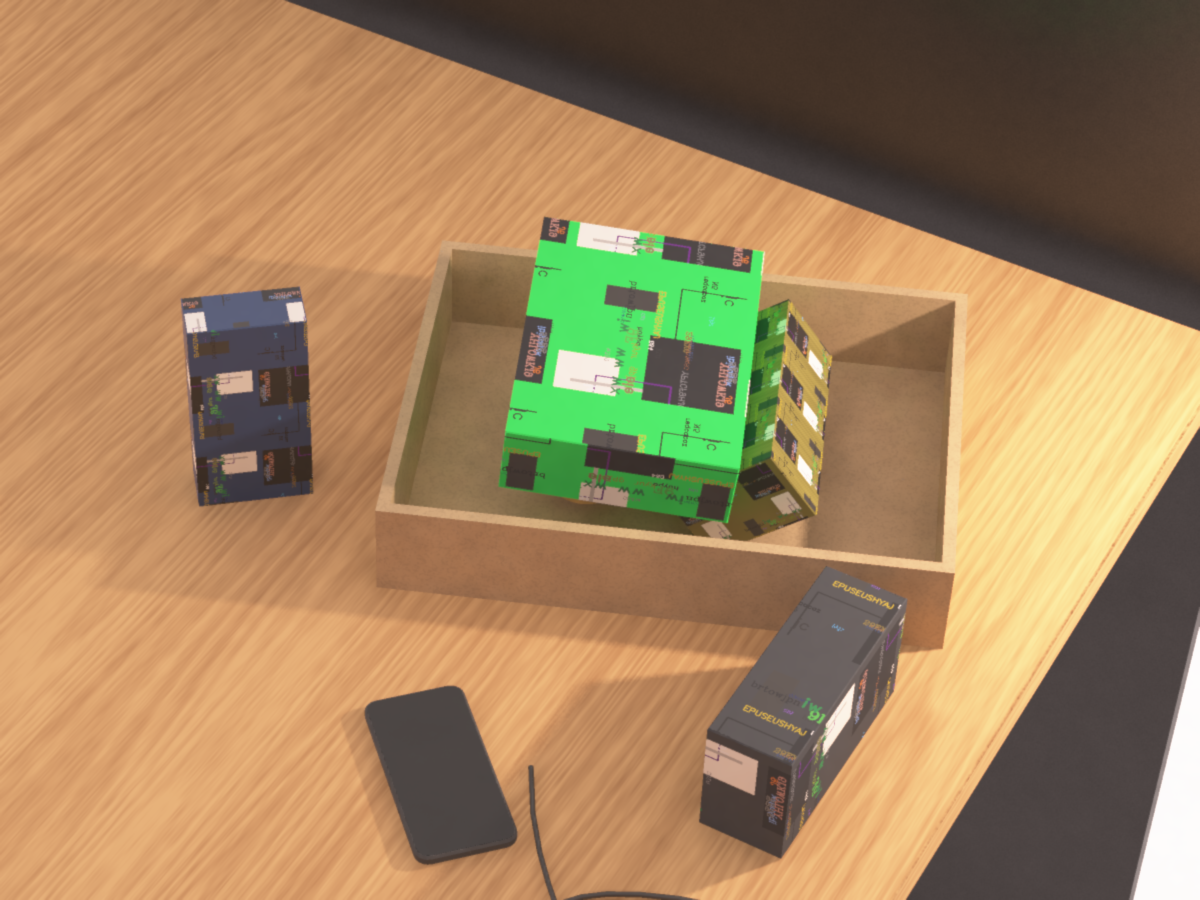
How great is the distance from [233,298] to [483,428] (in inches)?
9.60

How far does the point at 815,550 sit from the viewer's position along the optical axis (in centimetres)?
211.4

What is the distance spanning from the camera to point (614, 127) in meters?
2.58

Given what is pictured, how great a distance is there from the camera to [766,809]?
198.5cm

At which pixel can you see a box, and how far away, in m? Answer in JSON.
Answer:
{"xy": [801, 711], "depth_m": 1.980}

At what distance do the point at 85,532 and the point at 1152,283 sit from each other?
2.852ft

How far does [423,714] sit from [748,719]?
23.9cm

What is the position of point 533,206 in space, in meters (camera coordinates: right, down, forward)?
(-0.054, -0.198, 2.502)

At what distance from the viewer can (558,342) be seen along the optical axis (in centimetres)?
217.3

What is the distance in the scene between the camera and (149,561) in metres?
2.19

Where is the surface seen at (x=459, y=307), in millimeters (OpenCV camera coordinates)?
(-108, -110, 2378)

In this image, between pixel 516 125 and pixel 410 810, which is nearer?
pixel 410 810

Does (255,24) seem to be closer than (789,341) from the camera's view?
No

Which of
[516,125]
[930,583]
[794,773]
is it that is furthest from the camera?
[516,125]

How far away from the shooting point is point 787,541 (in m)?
2.22

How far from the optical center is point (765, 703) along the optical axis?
1984 mm

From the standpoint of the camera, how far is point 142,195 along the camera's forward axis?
249.4cm

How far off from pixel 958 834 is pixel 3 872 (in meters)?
1.24
